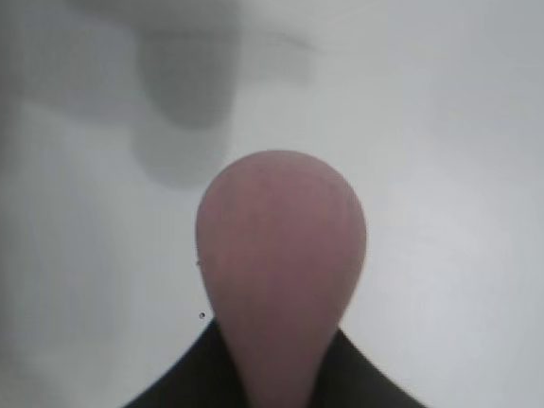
Which is closer to where the photo was taken from, the point at x=310, y=117 or the point at x=346, y=381? Return JSON. Answer: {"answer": "point at x=346, y=381"}
Say the depth of the point at x=188, y=59. Measure in cm. Return JSON. Answer: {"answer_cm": 24.0}
Based on this photo, what's the distance between the point at x=346, y=381 and the point at x=306, y=127? Measure in cm. Return JSON. Answer: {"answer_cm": 18.3}
Estimate the distance from the camera to the point at x=152, y=129. Measure in cm. Return JSON. Answer: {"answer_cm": 25.0}
